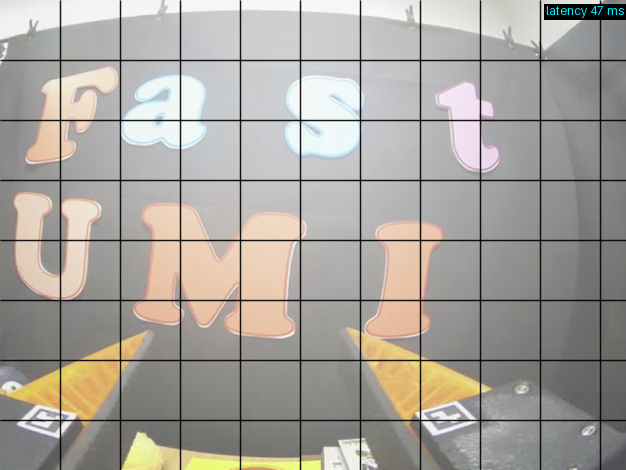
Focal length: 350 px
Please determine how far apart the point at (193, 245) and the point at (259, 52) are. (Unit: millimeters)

650 mm

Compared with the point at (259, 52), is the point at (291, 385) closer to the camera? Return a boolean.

True

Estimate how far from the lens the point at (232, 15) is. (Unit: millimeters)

900 mm

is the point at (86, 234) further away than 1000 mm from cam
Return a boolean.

False

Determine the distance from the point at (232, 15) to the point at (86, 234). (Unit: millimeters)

886 mm

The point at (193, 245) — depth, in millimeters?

749 mm

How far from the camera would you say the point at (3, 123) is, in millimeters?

775 mm

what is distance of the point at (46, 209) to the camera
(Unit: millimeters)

746 mm

